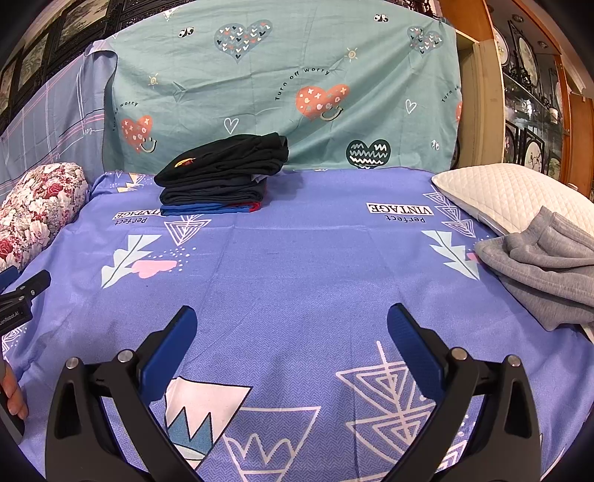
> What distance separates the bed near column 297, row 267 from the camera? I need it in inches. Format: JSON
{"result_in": 12.8}
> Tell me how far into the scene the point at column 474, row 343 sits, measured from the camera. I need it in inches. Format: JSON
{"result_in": 7.3}
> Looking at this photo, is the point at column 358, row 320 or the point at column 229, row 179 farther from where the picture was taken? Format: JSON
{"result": "point at column 229, row 179"}
